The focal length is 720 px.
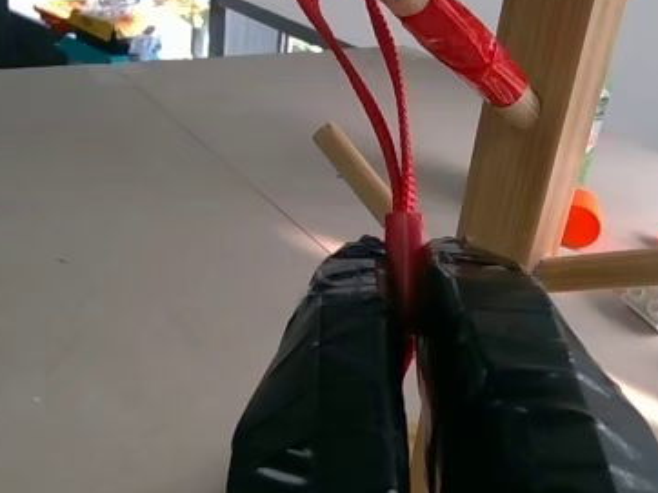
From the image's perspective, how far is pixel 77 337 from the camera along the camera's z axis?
0.340m

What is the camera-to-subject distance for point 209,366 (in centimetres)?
33.2

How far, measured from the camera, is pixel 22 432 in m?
0.287

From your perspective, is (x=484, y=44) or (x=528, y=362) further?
(x=484, y=44)

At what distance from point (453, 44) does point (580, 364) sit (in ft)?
0.221

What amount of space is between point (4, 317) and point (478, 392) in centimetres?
32.9

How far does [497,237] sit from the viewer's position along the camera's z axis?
0.552ft

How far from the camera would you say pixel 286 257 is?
0.425m

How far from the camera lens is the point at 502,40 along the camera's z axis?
0.156m

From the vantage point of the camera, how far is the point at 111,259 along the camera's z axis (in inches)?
15.88

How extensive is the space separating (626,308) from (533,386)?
1.304 feet

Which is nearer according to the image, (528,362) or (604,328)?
(528,362)

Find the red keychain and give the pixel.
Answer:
[346,42]

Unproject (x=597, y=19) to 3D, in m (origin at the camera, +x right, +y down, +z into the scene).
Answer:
(0.056, -0.048, 0.148)

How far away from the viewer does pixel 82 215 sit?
0.442 m

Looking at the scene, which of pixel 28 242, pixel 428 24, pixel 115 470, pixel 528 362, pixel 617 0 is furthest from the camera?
pixel 28 242

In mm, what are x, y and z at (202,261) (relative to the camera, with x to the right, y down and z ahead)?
(-73, 8, 413)
